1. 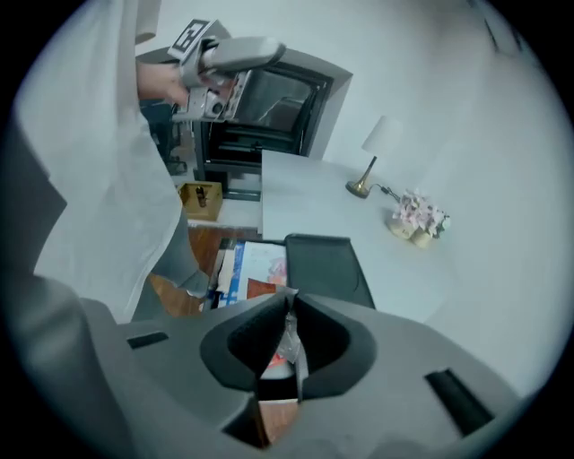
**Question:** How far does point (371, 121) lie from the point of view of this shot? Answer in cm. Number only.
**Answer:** 68.0

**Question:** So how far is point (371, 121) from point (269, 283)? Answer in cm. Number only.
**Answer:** 110.2

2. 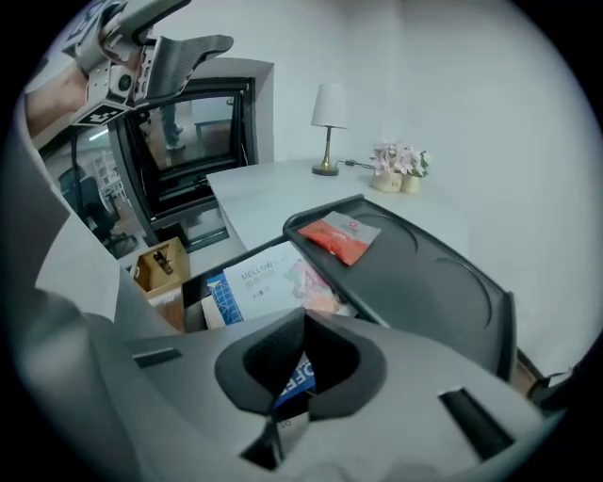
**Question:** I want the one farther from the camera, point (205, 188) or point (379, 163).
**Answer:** point (205, 188)

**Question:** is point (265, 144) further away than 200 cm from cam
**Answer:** No

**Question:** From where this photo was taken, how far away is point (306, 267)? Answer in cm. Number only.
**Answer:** 12.8

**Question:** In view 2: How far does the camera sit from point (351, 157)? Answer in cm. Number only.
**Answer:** 100.9

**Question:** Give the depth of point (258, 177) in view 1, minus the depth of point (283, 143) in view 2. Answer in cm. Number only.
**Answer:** 54.1

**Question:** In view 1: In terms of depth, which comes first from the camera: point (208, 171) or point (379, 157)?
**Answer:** point (379, 157)

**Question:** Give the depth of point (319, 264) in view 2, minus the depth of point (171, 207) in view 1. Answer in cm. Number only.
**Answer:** -10.9

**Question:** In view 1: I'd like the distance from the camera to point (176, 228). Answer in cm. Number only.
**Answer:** 23.4

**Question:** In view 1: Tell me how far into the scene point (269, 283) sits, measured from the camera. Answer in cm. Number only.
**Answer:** 19.6

